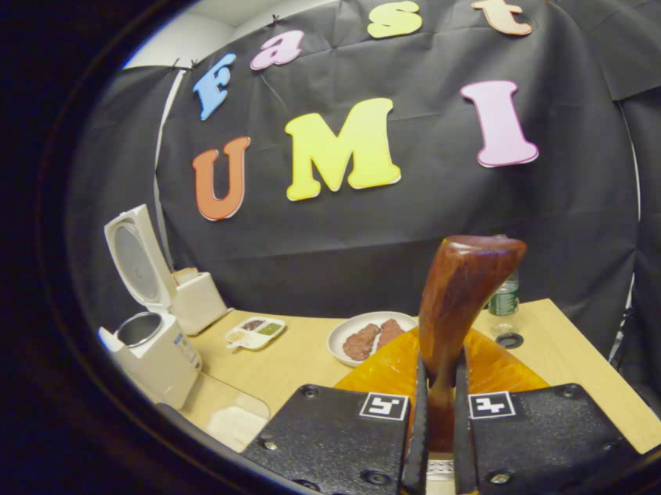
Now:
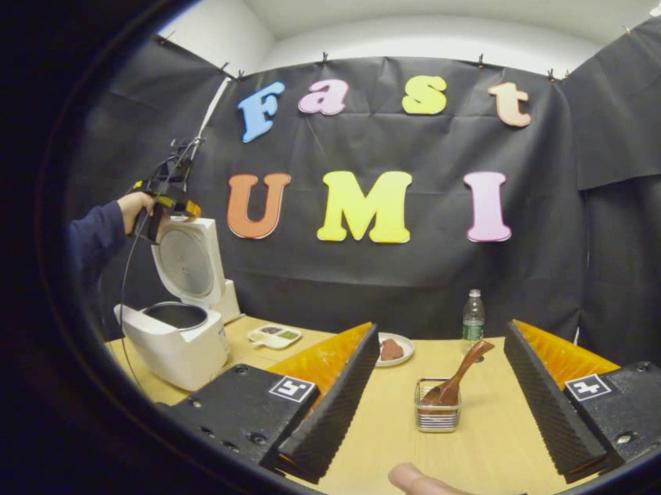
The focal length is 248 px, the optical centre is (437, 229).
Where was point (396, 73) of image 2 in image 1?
[357, 9]
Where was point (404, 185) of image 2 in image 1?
[384, 112]
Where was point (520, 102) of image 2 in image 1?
[514, 14]
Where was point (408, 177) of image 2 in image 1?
[388, 102]
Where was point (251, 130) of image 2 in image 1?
[207, 106]
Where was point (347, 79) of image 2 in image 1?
[301, 27]
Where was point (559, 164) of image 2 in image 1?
[577, 71]
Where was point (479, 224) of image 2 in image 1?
[492, 144]
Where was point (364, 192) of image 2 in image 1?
[335, 131]
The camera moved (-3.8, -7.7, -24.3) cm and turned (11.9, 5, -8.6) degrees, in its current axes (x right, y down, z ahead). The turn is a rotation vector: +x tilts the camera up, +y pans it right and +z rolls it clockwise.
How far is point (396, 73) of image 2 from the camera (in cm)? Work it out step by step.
In image 1: (357, 9)
Lens distortion: too large to triangulate
Depth ≈ 98.7 cm
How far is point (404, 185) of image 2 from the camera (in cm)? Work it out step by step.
In image 1: (384, 112)
Lens distortion: too large to triangulate
Depth ≈ 94.8 cm
